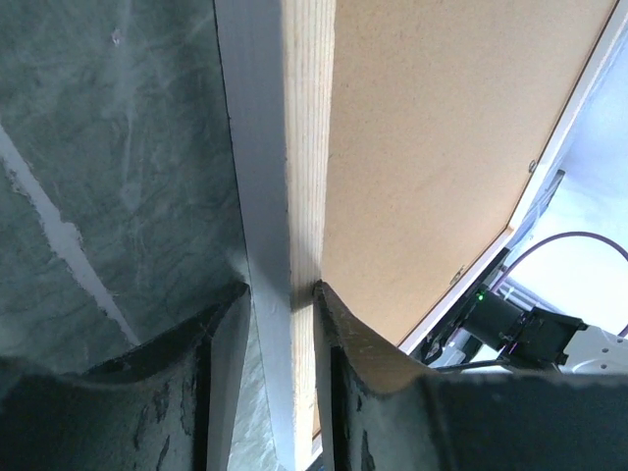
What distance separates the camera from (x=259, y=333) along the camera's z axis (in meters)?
0.18

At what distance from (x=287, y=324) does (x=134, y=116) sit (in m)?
0.09

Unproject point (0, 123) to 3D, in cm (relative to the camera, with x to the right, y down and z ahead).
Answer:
(-5.1, -1.8, 6.6)

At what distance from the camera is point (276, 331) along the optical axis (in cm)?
16.4

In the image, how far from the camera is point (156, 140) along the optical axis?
0.09 metres

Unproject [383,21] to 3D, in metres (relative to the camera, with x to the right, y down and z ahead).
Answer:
(0.020, -0.063, 0.125)

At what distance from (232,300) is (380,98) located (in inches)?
3.32

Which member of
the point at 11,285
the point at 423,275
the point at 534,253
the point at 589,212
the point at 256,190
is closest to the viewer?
the point at 11,285

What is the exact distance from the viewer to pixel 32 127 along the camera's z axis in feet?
0.23

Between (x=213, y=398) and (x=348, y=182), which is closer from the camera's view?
(x=213, y=398)

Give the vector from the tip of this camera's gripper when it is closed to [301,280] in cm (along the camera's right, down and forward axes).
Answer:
(0.9, -0.4, -1.0)

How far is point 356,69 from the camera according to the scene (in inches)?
5.03

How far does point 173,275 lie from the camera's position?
118 mm

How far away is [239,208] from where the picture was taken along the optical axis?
4.93 inches

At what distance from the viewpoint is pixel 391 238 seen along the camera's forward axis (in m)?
0.22

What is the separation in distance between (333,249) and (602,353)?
1.380 feet

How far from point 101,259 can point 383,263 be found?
0.534ft

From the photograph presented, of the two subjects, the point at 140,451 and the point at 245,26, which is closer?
the point at 140,451

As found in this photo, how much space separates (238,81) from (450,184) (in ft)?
0.62

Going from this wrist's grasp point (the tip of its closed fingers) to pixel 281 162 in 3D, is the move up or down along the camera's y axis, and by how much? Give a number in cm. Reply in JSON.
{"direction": "up", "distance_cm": 3.6}

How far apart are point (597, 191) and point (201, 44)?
74.5 centimetres

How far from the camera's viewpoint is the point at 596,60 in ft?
1.15

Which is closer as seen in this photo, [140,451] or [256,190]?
[140,451]

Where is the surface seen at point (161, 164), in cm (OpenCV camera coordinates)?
(-3.5, -1.6, 9.5)

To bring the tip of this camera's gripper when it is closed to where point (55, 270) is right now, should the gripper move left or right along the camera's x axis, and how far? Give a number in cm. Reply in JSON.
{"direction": "left", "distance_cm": 4.2}

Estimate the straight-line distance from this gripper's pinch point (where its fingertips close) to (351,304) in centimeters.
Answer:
8.9

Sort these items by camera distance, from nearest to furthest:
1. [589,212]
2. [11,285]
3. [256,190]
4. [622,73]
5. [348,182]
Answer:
1. [11,285]
2. [256,190]
3. [348,182]
4. [622,73]
5. [589,212]
